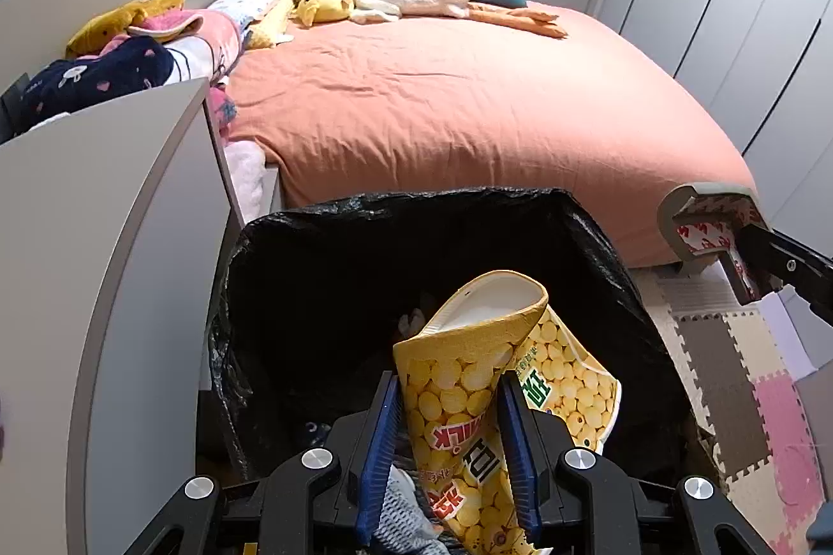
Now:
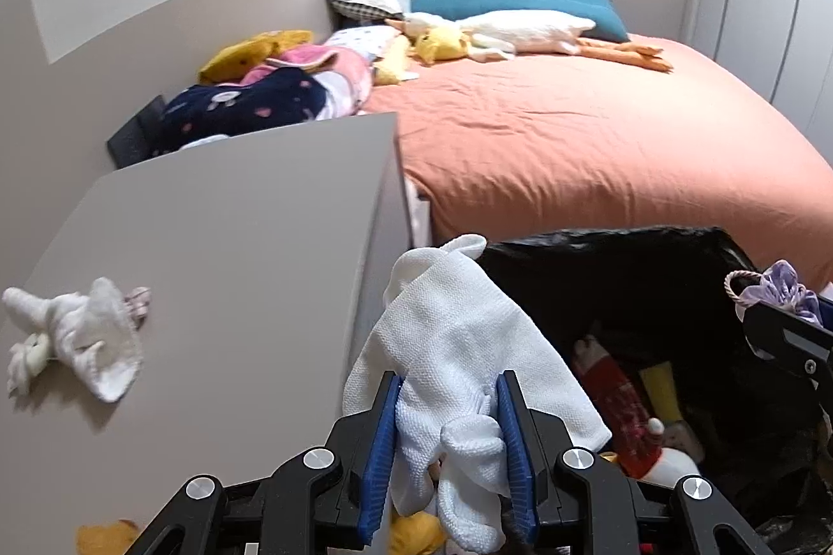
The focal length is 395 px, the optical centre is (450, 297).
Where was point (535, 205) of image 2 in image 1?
[390, 170]
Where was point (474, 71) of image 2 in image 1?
[352, 33]
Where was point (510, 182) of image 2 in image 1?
[363, 145]
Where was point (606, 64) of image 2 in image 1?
[495, 28]
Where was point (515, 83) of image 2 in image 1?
[390, 45]
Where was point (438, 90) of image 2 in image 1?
[309, 52]
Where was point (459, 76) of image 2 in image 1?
[334, 39]
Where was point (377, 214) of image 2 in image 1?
[151, 191]
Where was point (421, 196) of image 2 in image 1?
[268, 163]
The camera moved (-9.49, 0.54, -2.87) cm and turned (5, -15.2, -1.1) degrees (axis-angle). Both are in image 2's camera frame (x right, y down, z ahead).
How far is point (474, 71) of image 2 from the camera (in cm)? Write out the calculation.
In image 1: (352, 33)
Lens distortion: too large to triangulate
Estimated depth ≈ 118.7 cm
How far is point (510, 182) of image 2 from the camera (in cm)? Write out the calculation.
In image 1: (363, 145)
Lens distortion: too large to triangulate
Estimated depth ≈ 81.1 cm
